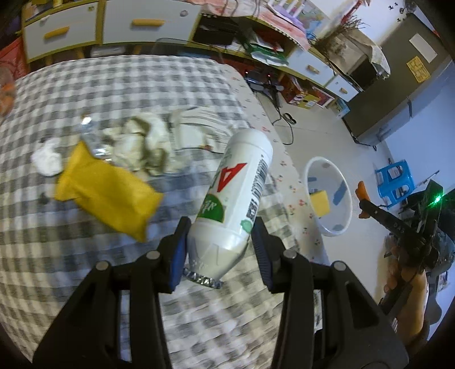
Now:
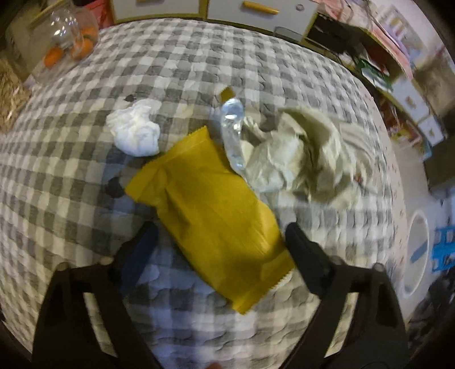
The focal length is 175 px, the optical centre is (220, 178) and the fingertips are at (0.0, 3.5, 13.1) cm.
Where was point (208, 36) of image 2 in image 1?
[89, 74]
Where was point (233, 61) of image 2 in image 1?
[104, 91]
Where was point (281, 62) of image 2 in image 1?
[142, 78]
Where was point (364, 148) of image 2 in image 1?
[206, 123]
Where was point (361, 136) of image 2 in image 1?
[206, 114]
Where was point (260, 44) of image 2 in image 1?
[127, 68]
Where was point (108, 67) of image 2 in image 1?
[26, 118]
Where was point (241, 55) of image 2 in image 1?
[111, 83]
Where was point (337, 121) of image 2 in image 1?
[181, 111]
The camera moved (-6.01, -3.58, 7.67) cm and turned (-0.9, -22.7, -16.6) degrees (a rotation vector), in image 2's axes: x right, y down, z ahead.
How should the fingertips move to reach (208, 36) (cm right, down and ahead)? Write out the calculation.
Match in image 1: (89, 74)
Lens distortion: too large to triangulate
Estimated depth ≈ 18.8 cm
Right of the camera ≈ -1.7 cm
Down from the camera ≈ -20.2 cm
From the fingertips = (right, down, depth) - fingertips = (-1.7, -20.2, 18.8) - (0.0, 3.5, 13.1) = (-1.7, -23.7, 5.7) cm
If I closed now, would that point be between the fingertips? no
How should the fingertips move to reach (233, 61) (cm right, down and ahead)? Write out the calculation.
Match in image 1: (104, 91)
Lens distortion: too large to triangulate
Estimated depth ≈ 17.4 cm
Right of the camera ≈ 1.5 cm
Down from the camera ≈ -13.9 cm
From the fingertips = (right, down, depth) - fingertips = (1.5, -13.9, 17.4) - (0.0, 3.5, 13.1) = (1.5, -17.4, 4.3) cm
If I closed now, would that point be between the fingertips? no
